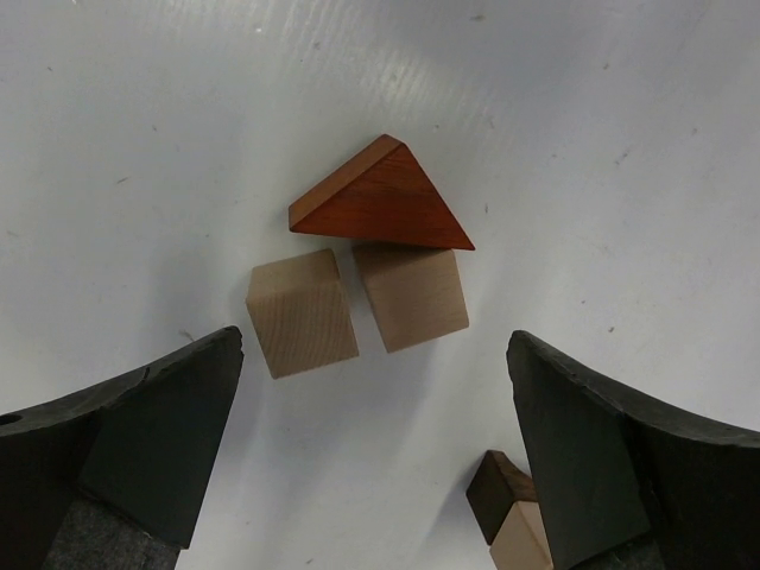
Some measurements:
Q: After turning this image a quarter turn counterclockwise, is the reddish-brown wedge at (381, 196) below or above the light tan cube at (520, 545)?
A: Below
Q: If the camera image is displayed rotated a half-turn, which side, right or left, would the reddish-brown wedge at (381, 196) be on relative to the light tan cube at (520, 545)?
A: Right
